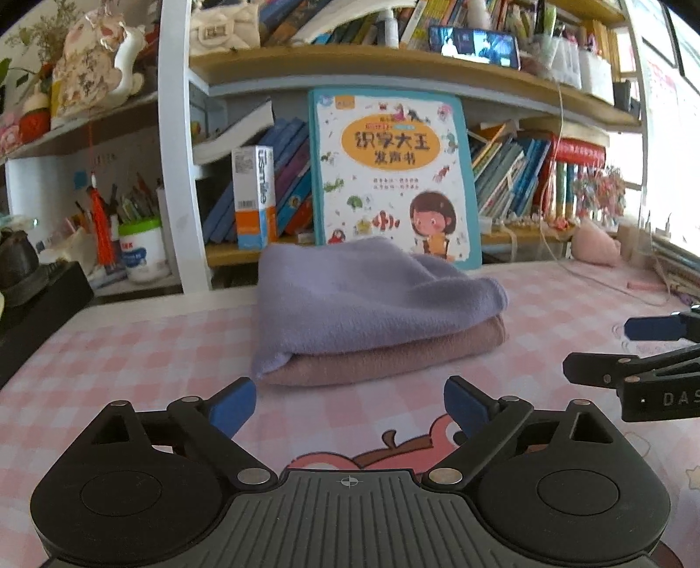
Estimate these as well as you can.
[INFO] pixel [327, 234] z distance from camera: 16.7 in
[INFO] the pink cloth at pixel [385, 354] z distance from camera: 8.8 in
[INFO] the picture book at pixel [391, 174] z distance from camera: 16.9 in
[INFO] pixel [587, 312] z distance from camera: 12.4 in
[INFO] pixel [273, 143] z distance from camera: 17.5 in
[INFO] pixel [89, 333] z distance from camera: 12.2 in
